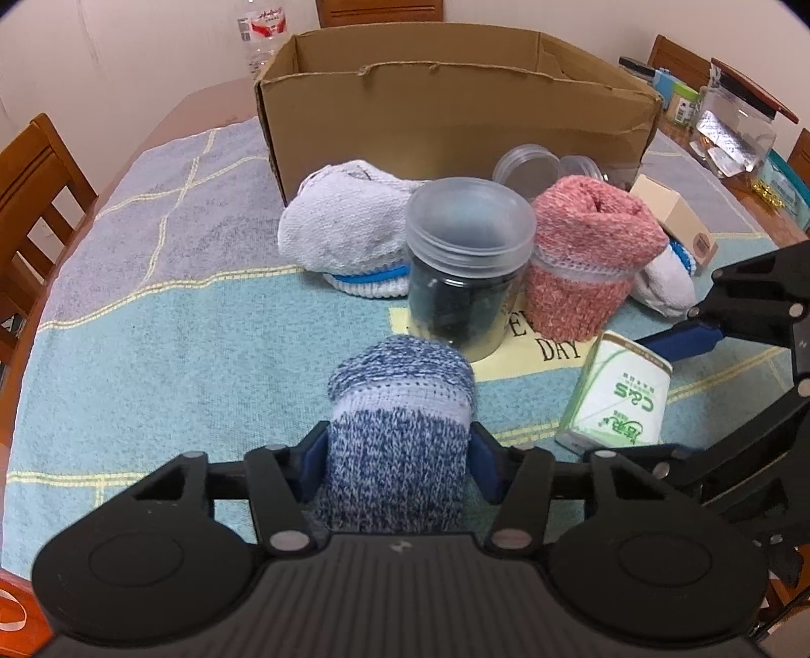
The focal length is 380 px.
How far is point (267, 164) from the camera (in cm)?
28.8
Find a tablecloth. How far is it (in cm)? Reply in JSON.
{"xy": [153, 328], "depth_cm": 19.7}
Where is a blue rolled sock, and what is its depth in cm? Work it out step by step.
Position in the image: (401, 424)
Edge pixels: (329, 428), (468, 444)
Apparent size = sqrt((468 - 329)**2 + (444 - 428)**2) = 140 px
Actual size ~ 4.9 cm
Depth = focal length * actual size / apparent size = 380 * 4.9 / 140 = 13.3 cm
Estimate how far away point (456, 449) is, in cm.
12.2
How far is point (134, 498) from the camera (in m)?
0.066
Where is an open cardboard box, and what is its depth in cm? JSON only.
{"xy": [454, 117], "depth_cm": 20.4}
